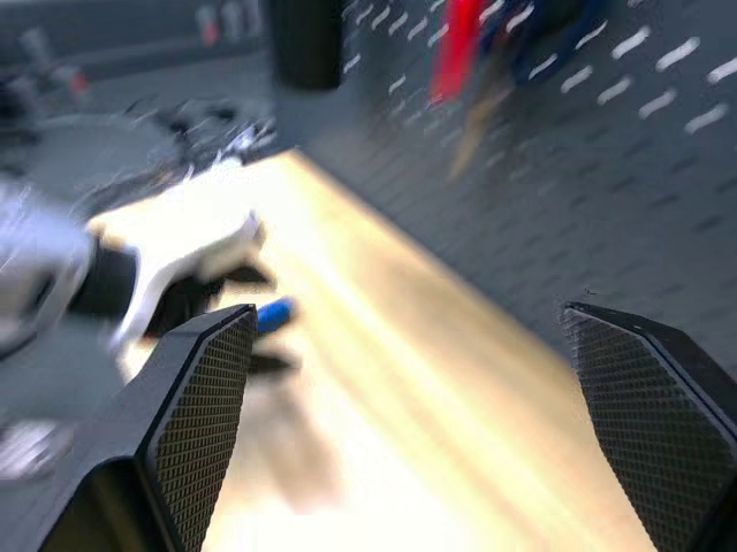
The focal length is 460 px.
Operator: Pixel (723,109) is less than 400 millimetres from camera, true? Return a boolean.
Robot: True
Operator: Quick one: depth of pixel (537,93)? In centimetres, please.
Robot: Maybe 29.4 centimetres.
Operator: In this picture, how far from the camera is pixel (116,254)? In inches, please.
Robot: It's 9.7 inches away.
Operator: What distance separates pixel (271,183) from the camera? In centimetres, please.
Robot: That's 60.5 centimetres.
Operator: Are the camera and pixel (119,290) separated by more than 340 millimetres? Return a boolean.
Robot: False
